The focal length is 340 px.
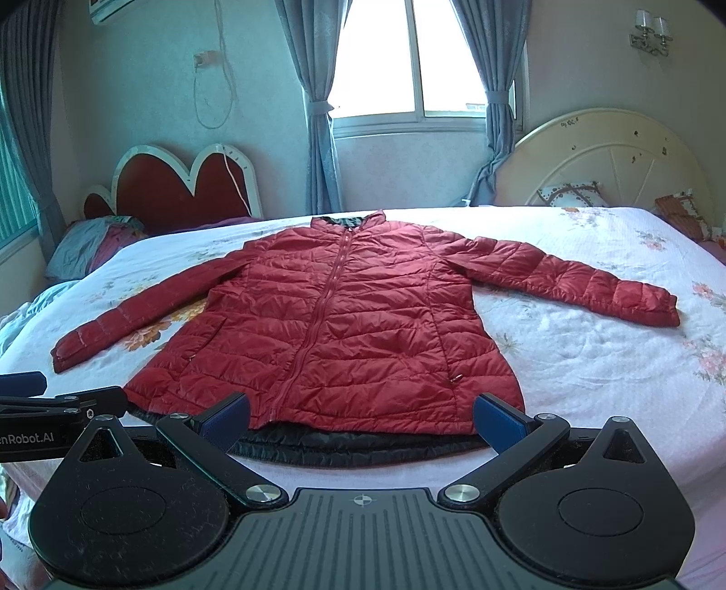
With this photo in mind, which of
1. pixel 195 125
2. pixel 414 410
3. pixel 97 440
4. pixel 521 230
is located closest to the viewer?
pixel 97 440

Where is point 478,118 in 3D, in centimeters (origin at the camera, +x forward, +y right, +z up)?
(147.0, 58.6, 101.5)

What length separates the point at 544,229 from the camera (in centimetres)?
77.8

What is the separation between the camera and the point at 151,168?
1.615m

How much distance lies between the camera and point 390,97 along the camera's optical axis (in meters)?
1.490

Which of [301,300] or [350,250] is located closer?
[301,300]

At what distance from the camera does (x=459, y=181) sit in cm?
165.9

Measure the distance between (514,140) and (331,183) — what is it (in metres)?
0.959

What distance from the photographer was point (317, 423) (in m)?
0.323

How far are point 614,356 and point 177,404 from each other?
58.1cm

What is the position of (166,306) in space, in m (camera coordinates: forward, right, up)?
(0.554, -0.366, 0.017)

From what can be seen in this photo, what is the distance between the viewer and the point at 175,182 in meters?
1.667

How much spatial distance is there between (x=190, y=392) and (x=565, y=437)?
1.312 ft

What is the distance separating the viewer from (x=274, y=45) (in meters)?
1.283

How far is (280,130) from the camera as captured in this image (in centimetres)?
155.8

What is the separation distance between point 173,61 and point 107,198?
39.67 inches

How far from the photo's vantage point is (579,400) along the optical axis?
1.108 ft

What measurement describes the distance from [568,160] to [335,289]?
164.0 centimetres

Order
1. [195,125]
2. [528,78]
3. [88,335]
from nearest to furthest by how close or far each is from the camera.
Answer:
[88,335]
[528,78]
[195,125]

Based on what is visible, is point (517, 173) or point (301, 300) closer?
point (301, 300)

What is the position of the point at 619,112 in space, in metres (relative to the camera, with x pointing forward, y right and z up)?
(1.218, 1.403, 1.119)

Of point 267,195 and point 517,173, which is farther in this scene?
point 267,195
